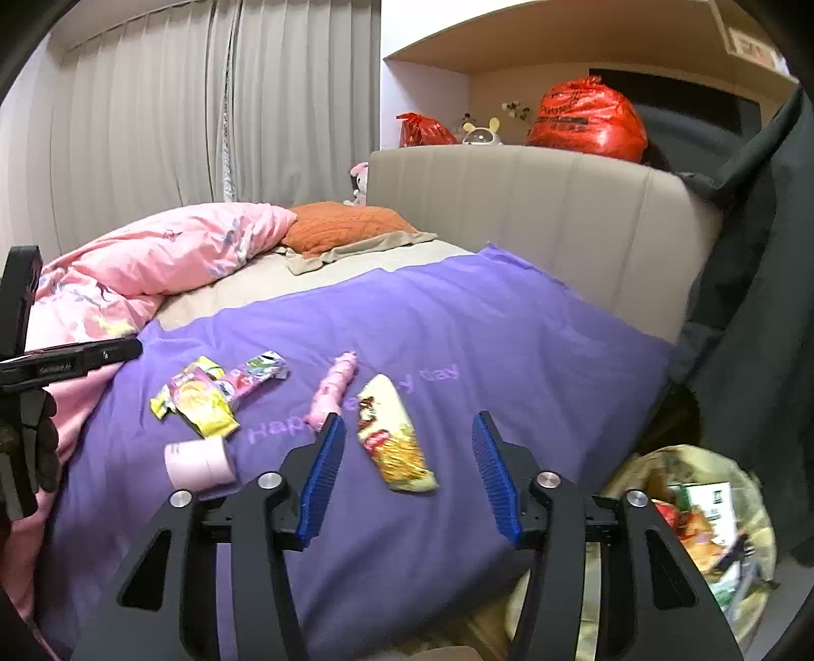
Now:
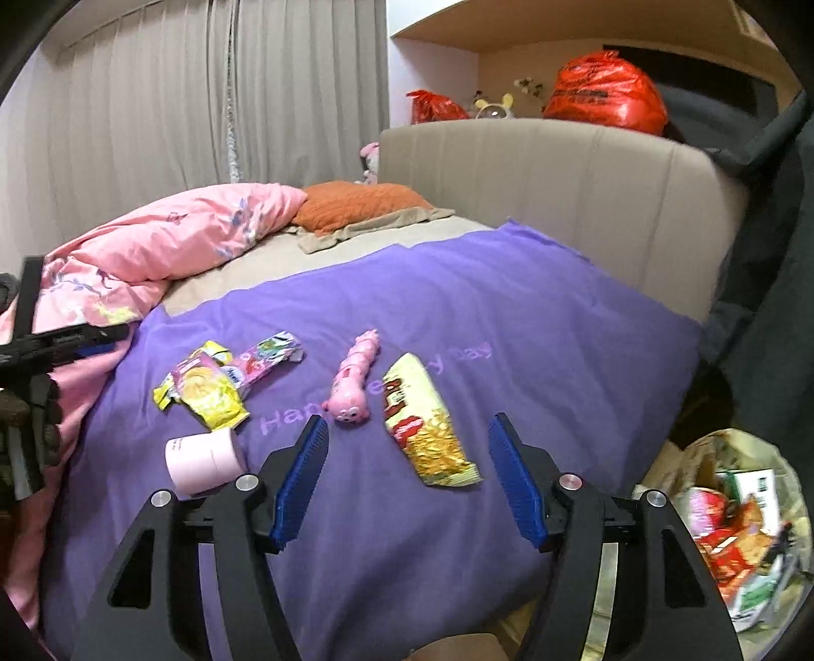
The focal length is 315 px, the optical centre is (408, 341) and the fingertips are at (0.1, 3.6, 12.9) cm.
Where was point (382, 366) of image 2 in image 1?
[358, 385]
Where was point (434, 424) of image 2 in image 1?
[399, 437]
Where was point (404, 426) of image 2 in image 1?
[373, 438]
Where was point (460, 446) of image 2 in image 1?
[421, 456]
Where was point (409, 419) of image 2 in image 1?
[379, 432]
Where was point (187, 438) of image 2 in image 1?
[184, 443]
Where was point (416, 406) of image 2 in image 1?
[385, 421]
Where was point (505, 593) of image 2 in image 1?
[459, 589]
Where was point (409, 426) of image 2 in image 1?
[378, 438]
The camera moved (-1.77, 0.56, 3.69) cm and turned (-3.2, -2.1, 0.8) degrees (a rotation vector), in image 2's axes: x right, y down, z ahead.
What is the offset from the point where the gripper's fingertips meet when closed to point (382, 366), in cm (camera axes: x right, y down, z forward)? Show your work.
Same point in image 1: (358, 385)
Lens distortion: too large to triangulate
Depth by eye ≈ 35.8 cm
Right of the camera = (x − centre x) × depth / focal length = (382 − 408) × 35.8 / 315 = -3.0 cm
Down from the camera = (y − centre y) × depth / focal length = (366 − 341) × 35.8 / 315 = 2.8 cm
Offset = (right, down, depth) − fingertips = (-3.0, 2.8, 35.8) − (0.1, 3.6, 12.9) = (-3.1, -0.8, 22.9) cm
Between the fingers? no
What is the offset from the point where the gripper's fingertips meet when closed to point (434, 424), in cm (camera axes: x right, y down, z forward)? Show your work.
Same point in image 1: (399, 437)
Lens distortion: small
With the camera's turn undone = (399, 437) rotated by (3.2, 2.1, -0.8) degrees = (412, 418)
Parallax in x = 412 − 434 = -22 px
Pixels from centre = 412 − 408 = 4 px
Depth = (focal length × move right − pixels from centre × move ahead) / parallax = (315 × (-1.77) − 4 × 3.69) / (-22) = (-557.55 − 14.76) / (-22) = -572.31 / (-22) = 26.0 cm
Right of the camera ≈ 2.2 cm
Down from the camera ≈ 7.1 cm
Offset = (right, down, depth) − fingertips = (2.2, 7.1, 26.0) − (0.1, 3.6, 12.9) = (2.1, 3.5, 13.1) cm
Between the fingers? no
